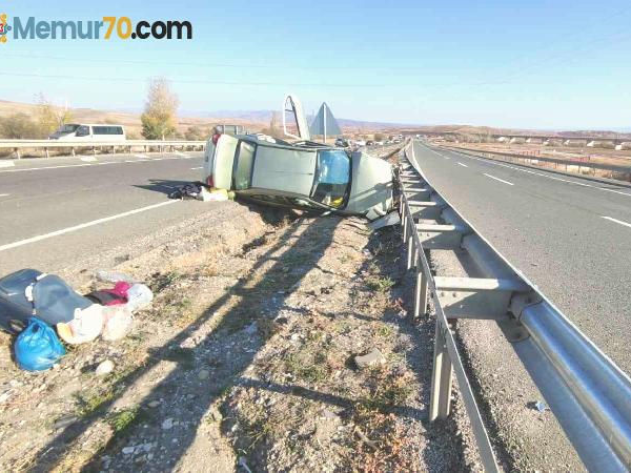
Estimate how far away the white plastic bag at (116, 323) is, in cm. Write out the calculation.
Edges: (115, 305), (115, 341)
Actual size ~ 31.1 cm
Size in the image = 341 - 305 = 36 px
Focal length ~ 430 px
Depth = focal length * actual size / size in the image = 430 * 31.1 / 36 = 371.5 cm
